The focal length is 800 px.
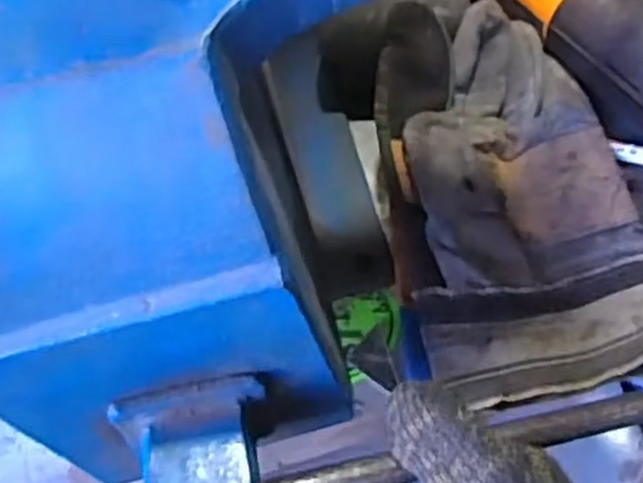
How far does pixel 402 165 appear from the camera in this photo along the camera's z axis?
448mm

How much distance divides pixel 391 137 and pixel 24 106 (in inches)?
9.89

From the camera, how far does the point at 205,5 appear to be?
0.792ft

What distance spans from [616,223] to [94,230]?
1.004ft

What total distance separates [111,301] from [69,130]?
0.186ft

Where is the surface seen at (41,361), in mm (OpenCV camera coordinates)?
(-89, 38, 275)

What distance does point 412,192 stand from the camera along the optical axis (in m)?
0.444

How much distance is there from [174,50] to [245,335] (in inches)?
4.05

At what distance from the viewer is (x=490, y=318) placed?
1.352ft

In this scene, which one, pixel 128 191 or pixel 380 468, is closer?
pixel 128 191

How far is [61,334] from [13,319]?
1.5 centimetres

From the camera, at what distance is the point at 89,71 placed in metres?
0.235

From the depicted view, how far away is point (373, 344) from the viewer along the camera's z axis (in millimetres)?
443

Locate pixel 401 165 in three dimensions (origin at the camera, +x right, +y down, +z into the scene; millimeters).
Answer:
(46, -42, 448)

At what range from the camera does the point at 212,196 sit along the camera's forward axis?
24.7 centimetres

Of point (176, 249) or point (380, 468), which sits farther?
point (380, 468)

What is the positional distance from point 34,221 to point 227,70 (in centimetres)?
7.0

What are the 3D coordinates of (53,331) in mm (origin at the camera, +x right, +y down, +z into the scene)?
(-82, 28, 267)

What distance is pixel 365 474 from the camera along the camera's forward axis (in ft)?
1.048

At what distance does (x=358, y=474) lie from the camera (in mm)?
319

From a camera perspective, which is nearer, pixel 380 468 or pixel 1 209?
pixel 1 209
